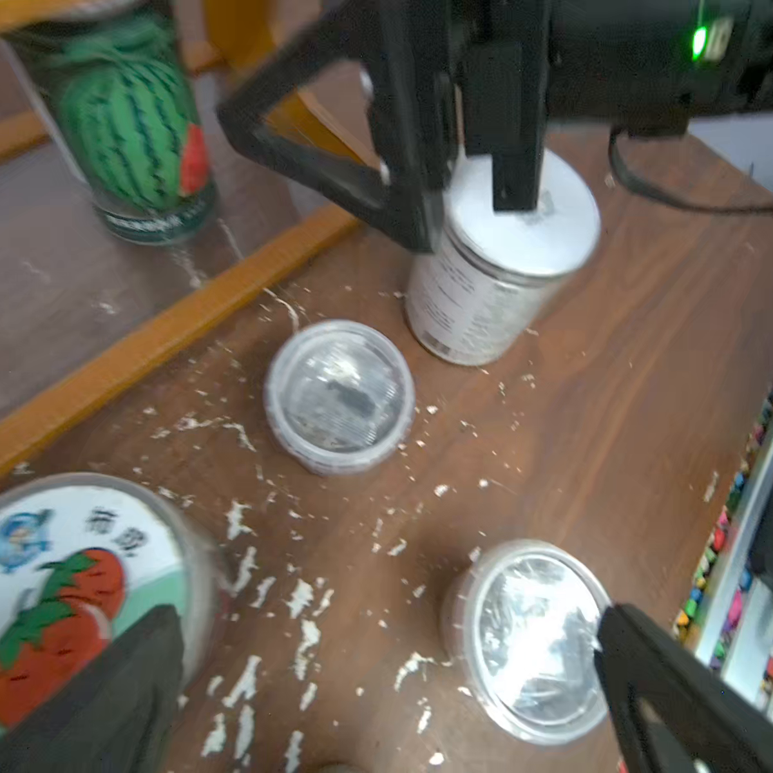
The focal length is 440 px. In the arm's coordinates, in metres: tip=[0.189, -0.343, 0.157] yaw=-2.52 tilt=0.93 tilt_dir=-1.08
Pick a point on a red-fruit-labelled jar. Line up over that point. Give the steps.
Red-fruit-labelled jar: pixel (29, 588)
Spot straight below the gripper: (336, 616)
Error right in the picture ≈ -0.103 m
Error up in the picture ≈ 0.009 m
Picture right, in the arm's axes = (cos(yaw), sin(yaw)) = (cos(-2.52), sin(-2.52)) = (-0.813, -0.582)
Picture up, in the arm's axes = (-sin(yaw), cos(yaw)) = (0.582, -0.813)
Move = error right × picture right + error up × picture up = -0.103 × (-0.813, -0.582) + 0.009 × (0.582, -0.813) = (0.089, 0.053) m
Goal = tip + move = (0.189, -0.343) + (0.089, 0.053) = (0.278, -0.290) m
Length of the move = √(0.089² + 0.053²) = 0.104 m
Lined up to begin with (within 0.02 m)? 0.104 ≥ 0.02, so no
